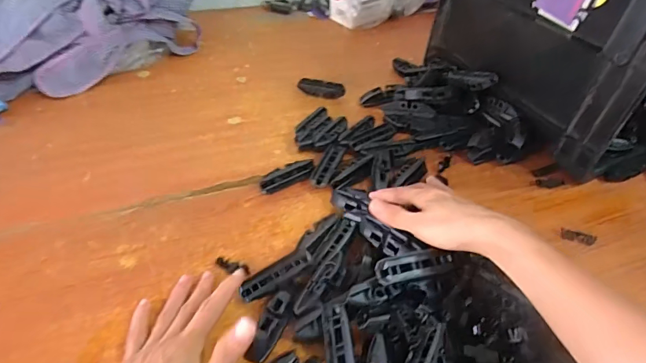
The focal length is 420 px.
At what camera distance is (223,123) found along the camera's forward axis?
0.583 m

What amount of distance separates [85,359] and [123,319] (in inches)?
1.55

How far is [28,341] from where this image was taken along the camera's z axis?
1.130ft

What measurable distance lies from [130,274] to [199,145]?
202mm

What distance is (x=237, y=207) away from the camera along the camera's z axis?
46.4 cm

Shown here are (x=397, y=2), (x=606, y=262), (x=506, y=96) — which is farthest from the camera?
(x=397, y=2)

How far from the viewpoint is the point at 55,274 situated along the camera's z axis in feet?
1.287

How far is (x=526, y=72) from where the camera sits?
539mm

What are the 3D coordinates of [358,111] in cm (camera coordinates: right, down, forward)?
(5.2, -10.3, 61.7)

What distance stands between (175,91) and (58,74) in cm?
15.8

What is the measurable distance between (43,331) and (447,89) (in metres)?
0.529

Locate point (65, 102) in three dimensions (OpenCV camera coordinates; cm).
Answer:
(-35.2, -10.9, 57.3)

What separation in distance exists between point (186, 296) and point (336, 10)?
24.74 inches

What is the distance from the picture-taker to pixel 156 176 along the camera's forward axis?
494mm

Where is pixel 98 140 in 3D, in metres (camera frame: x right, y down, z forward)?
(-0.284, -0.052, 0.531)

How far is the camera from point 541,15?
1.658 feet

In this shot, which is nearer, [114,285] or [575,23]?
[114,285]

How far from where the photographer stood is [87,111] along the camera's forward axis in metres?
0.566

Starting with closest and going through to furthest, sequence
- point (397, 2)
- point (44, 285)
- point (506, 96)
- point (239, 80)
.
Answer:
point (44, 285) < point (506, 96) < point (239, 80) < point (397, 2)

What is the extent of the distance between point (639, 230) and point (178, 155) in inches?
21.26

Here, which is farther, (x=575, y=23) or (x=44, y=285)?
(x=575, y=23)

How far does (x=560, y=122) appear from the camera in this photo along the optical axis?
0.510m

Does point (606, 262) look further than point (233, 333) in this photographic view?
Yes
